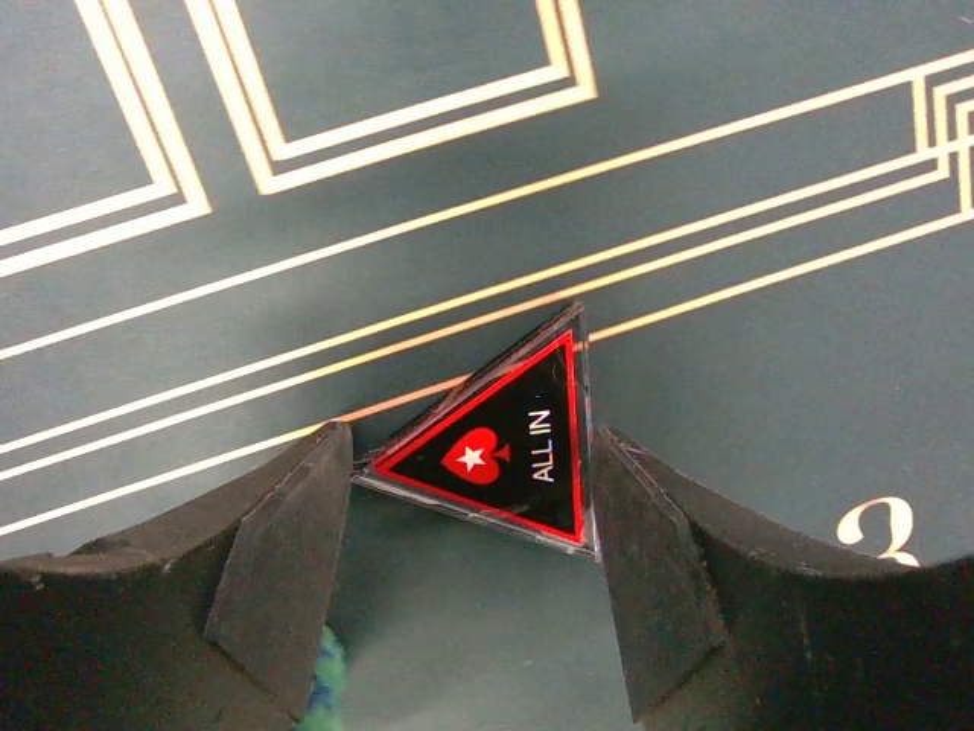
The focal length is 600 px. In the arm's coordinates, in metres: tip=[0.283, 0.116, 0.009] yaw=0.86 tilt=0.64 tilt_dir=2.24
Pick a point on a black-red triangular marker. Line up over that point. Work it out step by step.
Black-red triangular marker: at (495, 456)
Spot straight below the gripper: (472, 438)
Error right in the picture ≈ 0.005 m
Error up in the picture ≈ -0.003 m
Picture right, in the arm's axes = (cos(yaw), sin(yaw)) = (cos(0.86), sin(0.86)) = (0.652, 0.758)
Picture up, in the arm's axes = (-sin(yaw), cos(yaw)) = (-0.758, 0.652)
Move = error right × picture right + error up × picture up = 0.005 × (0.652, 0.758) + (-0.003) × (-0.758, 0.652) = (0.006, 0.002) m
New position = tip + move = (0.283, 0.116) + (0.006, 0.002) = (0.289, 0.118) m
Distance to move = √(0.006² + 0.002²) = 0.006 m
Lined up to begin with (within 0.02 m)? 0.006 < 0.02, so yes
